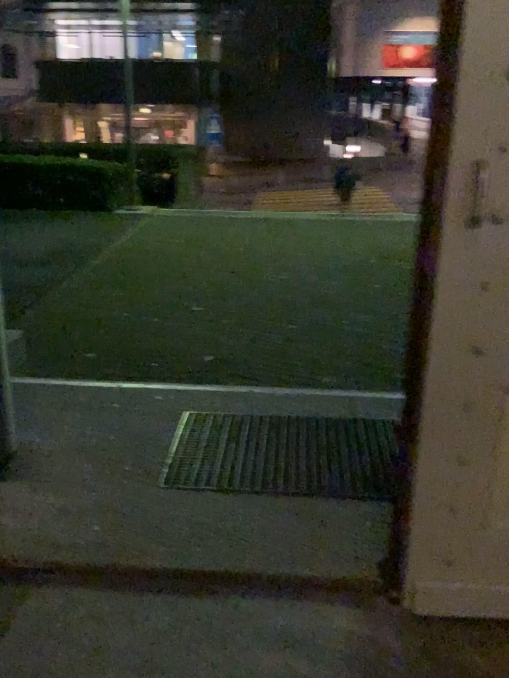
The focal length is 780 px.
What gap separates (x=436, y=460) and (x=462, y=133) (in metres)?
0.79

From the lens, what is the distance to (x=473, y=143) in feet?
5.76

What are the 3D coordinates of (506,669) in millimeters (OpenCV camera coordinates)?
(623, 818, 1928)

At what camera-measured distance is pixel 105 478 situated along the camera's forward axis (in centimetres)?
281

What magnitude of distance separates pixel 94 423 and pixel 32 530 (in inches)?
35.7

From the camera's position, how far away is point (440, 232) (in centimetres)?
186

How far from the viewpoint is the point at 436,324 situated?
190 cm

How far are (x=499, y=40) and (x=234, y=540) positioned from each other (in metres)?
1.56

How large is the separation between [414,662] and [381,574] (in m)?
0.32

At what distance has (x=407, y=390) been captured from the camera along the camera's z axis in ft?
6.76

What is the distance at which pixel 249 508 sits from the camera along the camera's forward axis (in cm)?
263

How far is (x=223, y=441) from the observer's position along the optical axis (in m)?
3.14

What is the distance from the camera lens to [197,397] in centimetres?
367

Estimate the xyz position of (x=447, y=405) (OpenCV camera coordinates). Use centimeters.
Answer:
(48, 16, 195)

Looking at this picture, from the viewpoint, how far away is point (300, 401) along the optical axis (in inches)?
141

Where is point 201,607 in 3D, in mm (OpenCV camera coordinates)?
(-145, 735, 2115)
